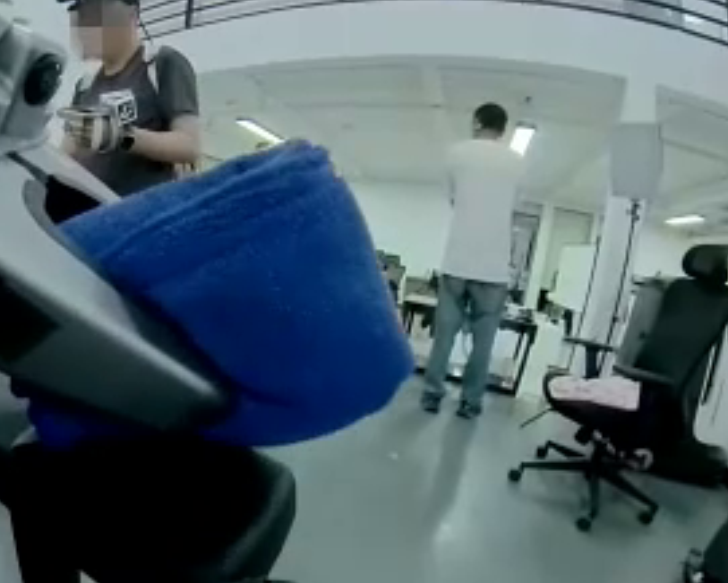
Q: In this picture, how far from the camera is the armrest located at (175, 490)?
[A] 0.06 meters [B] 0.11 meters
A: B
Q: Is the surface at (364, 38) or the surface at (458, 312) the nearer one?
[A] the surface at (458, 312) [B] the surface at (364, 38)
A: A
Q: Estimate the camera's range to the surface at (605, 323).
[A] 1.23 meters [B] 0.61 meters [C] 2.50 meters [D] 0.30 meters
A: C
Q: Give the depth of the surface at (47, 28) relative to the camera.
[A] 3.37 meters [B] 6.09 meters
A: A
Q: If I'm looking through this camera, how far away is the surface at (372, 114)?
[A] 4.50 meters [B] 1.18 meters [C] 2.30 meters
A: A
Q: How far is the surface at (393, 124) from me, looking through this camera?
[A] 2.44 meters [B] 4.83 meters
A: B
Q: Work out how far the surface at (372, 114) is from the armrest located at (175, 490).
[A] 4.82 meters [B] 2.56 meters
A: A
Q: Can you tell how far the surface at (581, 291) is from the camera?
[A] 2.69 meters [B] 5.28 meters
A: B
